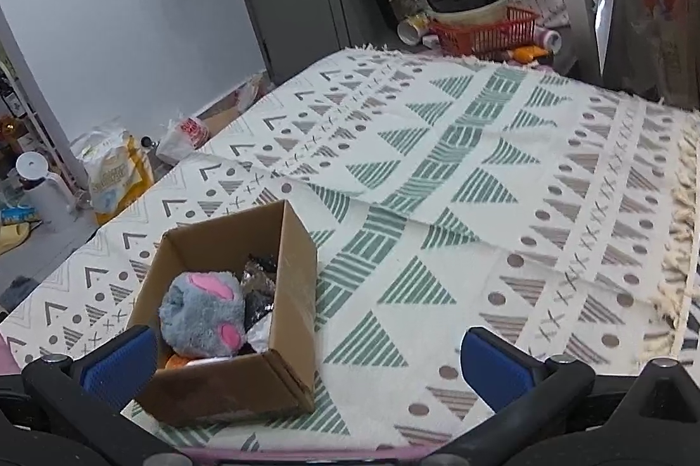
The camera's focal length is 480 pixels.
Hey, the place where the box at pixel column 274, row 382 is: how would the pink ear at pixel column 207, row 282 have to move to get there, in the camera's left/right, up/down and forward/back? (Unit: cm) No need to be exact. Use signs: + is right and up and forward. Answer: +7, -6, -9
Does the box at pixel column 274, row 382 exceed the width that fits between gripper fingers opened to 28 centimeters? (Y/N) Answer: N
